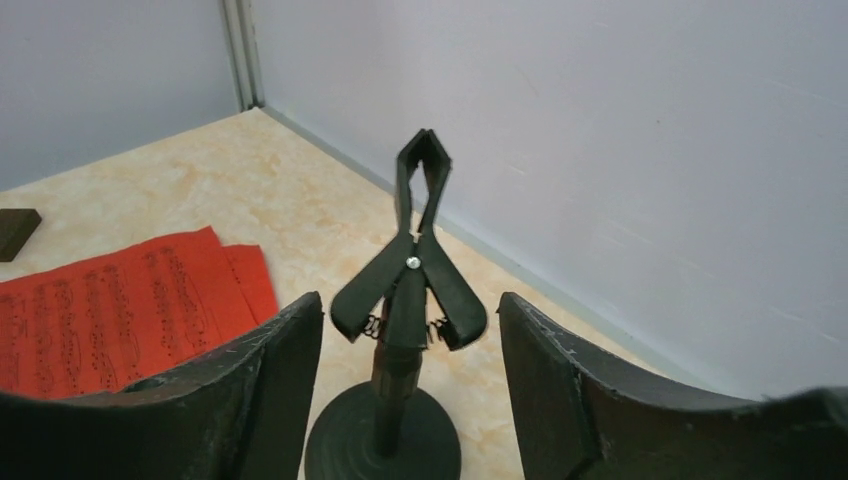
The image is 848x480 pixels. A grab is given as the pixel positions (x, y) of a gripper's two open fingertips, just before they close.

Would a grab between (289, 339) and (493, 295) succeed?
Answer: Yes

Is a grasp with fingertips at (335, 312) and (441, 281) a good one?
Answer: No

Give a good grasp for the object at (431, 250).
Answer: [[344, 233], [479, 238]]

